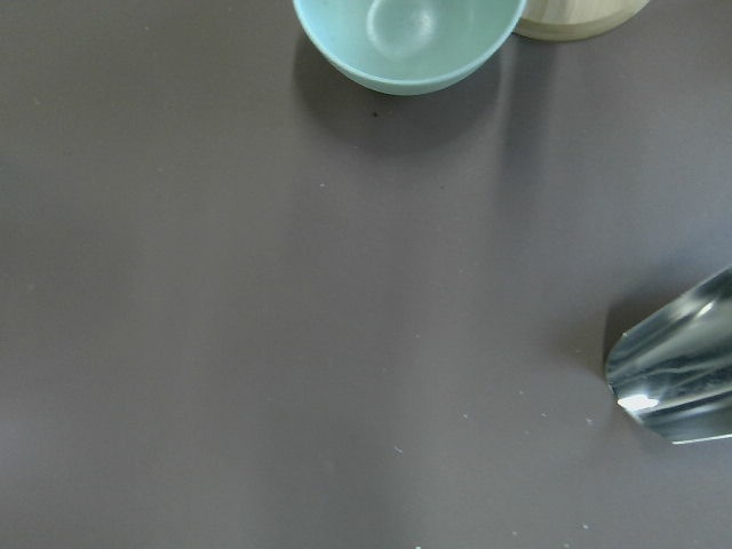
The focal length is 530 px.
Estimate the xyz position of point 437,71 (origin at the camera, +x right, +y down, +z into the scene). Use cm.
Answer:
(4.4, -12.6, 33.1)

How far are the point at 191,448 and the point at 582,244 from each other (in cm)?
28.1

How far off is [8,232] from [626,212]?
1.338 feet

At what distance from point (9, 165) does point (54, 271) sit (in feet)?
0.27

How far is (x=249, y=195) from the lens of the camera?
350mm

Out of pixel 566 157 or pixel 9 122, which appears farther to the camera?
pixel 9 122

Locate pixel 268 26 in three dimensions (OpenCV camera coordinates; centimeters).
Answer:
(-6.7, -16.6, 35.7)

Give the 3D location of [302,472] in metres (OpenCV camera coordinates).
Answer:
(-0.041, 0.127, 0.334)

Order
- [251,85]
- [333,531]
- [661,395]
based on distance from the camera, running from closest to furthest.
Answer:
1. [661,395]
2. [333,531]
3. [251,85]

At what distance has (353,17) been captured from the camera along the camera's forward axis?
341 mm

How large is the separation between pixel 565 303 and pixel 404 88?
164mm

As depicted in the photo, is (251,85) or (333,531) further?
(251,85)

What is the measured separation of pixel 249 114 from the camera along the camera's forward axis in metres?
0.35

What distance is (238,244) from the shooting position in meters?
0.35

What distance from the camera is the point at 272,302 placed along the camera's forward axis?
0.34 m

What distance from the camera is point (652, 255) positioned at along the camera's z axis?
0.33 m

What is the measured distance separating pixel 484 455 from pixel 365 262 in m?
0.14

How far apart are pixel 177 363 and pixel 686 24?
39.5 centimetres

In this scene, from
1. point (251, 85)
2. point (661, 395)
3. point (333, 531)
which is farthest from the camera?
point (251, 85)

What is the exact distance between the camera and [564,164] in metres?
0.34

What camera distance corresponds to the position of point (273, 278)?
13.56 inches

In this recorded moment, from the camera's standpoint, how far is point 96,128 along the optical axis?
360 millimetres

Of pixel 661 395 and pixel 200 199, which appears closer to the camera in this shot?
pixel 661 395
